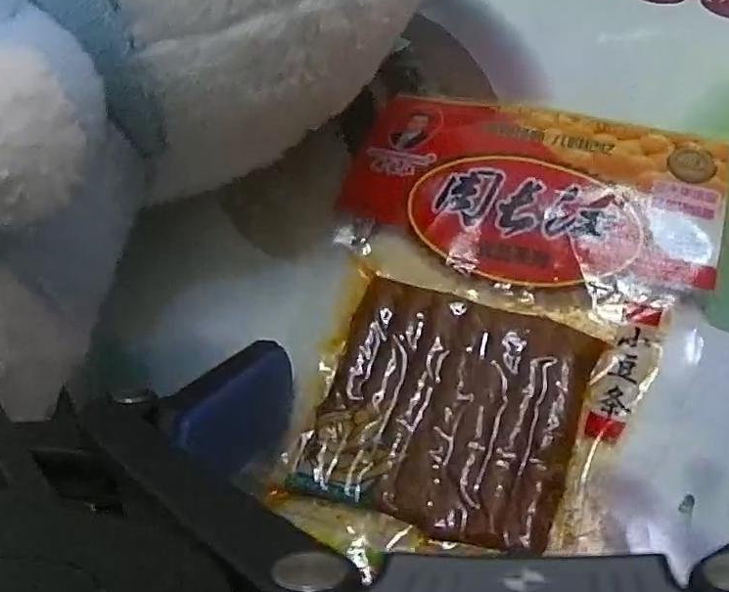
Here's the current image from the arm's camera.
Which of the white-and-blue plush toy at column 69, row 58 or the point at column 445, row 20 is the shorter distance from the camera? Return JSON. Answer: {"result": "white-and-blue plush toy at column 69, row 58"}
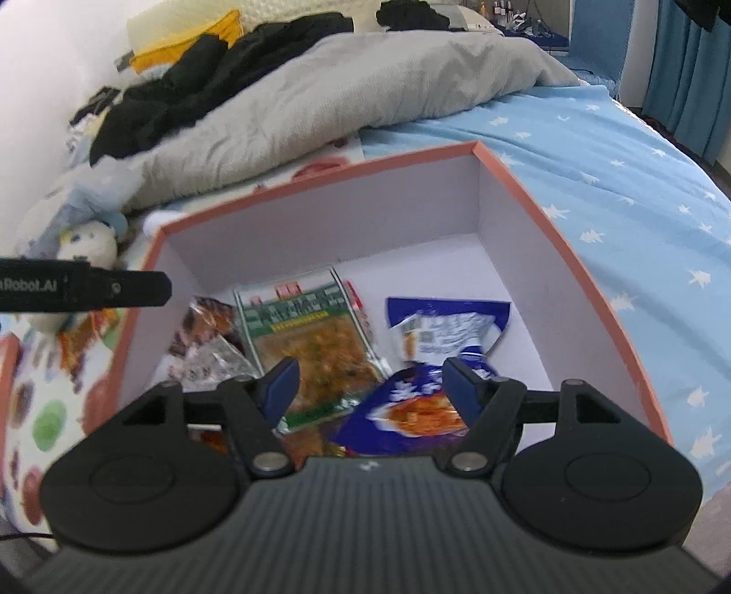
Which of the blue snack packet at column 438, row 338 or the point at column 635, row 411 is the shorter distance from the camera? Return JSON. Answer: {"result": "point at column 635, row 411"}
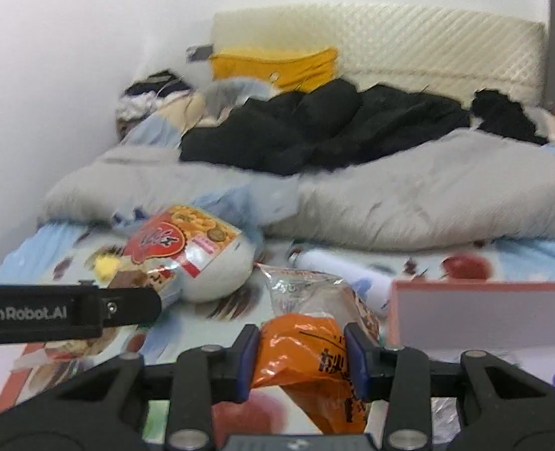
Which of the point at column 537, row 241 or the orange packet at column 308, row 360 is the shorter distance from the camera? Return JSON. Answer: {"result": "orange packet at column 308, row 360"}
